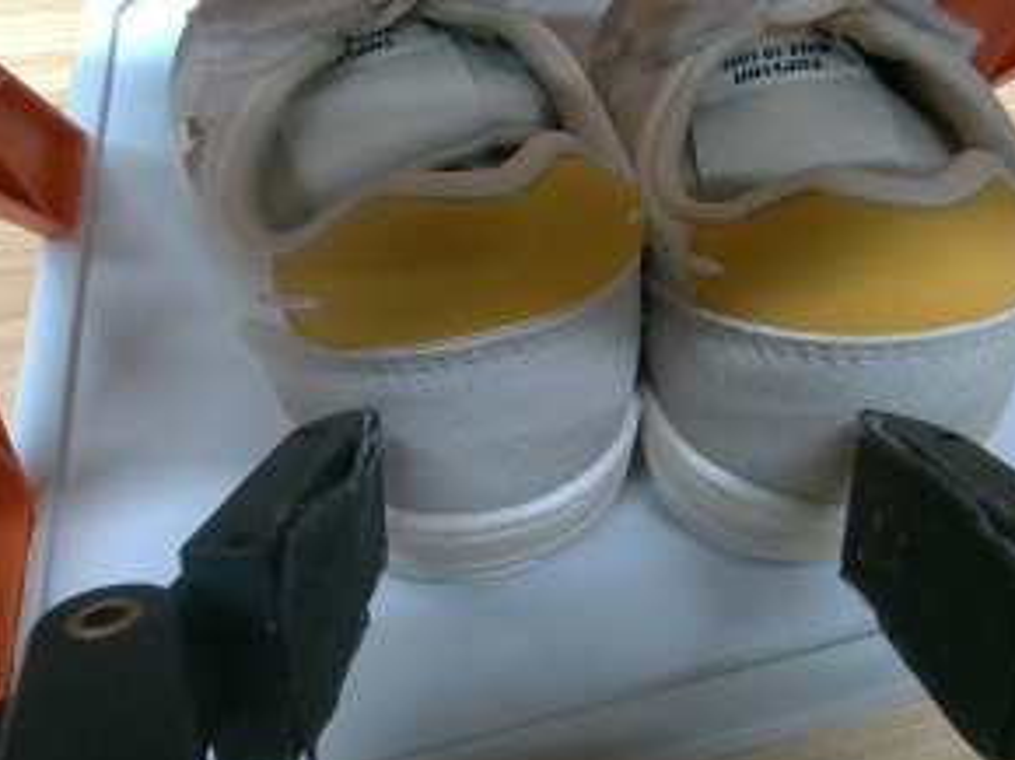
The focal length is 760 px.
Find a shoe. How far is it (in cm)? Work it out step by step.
Pixel: (463, 267)
Edge pixels: (243, 331), (629, 174)
Size in the image = √((629 − 243)² + (331 − 174)²) = 417 px
Real size ≈ 4.9 cm
Depth = focal length × real size ÷ size in the image = 760 × 4.9 ÷ 417 = 8.9 cm
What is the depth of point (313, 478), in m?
0.078
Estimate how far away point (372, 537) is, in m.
0.091
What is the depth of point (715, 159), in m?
0.109
